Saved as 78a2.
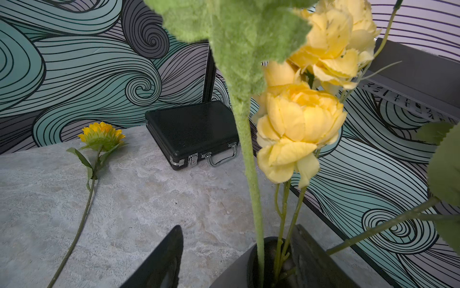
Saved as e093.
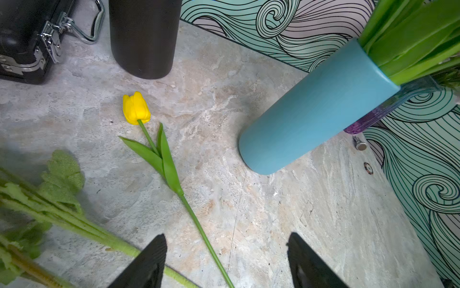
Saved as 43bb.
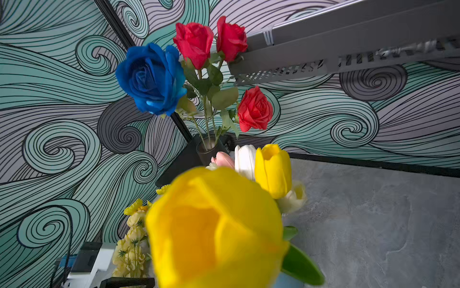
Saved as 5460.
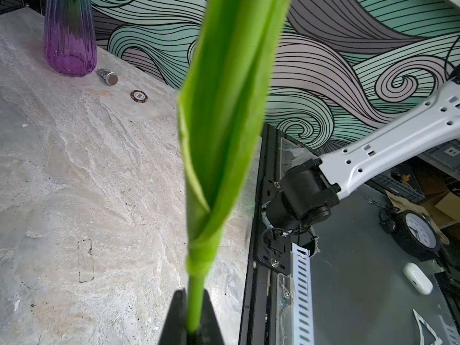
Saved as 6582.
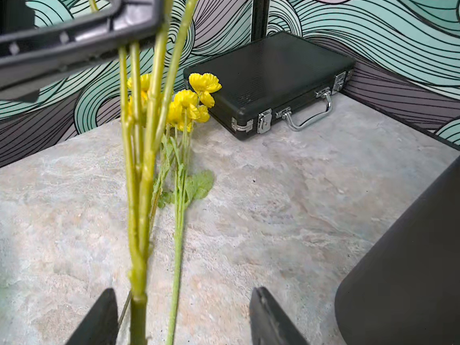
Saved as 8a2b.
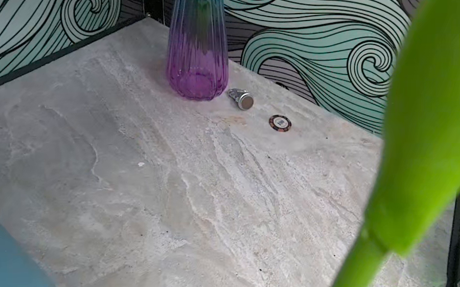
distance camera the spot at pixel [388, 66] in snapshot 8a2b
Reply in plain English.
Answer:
About 61.3 cm from the camera.
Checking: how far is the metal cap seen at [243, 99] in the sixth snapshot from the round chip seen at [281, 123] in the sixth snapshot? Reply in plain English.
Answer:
Around 7.9 cm.
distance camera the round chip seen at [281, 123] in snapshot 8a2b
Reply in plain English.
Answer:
That's 60.5 cm.
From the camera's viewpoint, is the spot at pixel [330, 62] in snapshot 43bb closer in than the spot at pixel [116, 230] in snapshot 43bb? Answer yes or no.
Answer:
yes
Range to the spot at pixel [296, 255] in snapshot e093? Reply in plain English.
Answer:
I'd estimate 8.1 cm.
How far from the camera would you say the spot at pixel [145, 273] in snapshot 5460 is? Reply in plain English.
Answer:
I'd estimate 33.3 cm.
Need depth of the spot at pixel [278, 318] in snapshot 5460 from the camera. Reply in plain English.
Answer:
40.3 cm or so.
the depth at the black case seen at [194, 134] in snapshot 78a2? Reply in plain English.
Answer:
The depth is 49.8 cm.
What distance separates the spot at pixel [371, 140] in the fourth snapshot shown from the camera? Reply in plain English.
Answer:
Estimated at 39.2 cm.
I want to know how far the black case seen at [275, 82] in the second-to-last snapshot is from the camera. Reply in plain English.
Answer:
It's roughly 55.5 cm from the lens.
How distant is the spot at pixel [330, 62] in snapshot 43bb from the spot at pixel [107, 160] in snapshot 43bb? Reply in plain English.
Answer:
I get 69.8 cm.
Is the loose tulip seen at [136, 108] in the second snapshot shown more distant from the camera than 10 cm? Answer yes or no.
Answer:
yes
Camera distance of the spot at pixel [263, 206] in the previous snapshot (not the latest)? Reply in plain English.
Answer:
43.5 cm or so.
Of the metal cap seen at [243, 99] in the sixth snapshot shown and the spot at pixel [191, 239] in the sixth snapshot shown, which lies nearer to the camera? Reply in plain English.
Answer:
The spot at pixel [191, 239] in the sixth snapshot shown is closest.
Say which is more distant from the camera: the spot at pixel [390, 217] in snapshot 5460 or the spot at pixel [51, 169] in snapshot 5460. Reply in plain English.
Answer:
The spot at pixel [390, 217] in snapshot 5460.
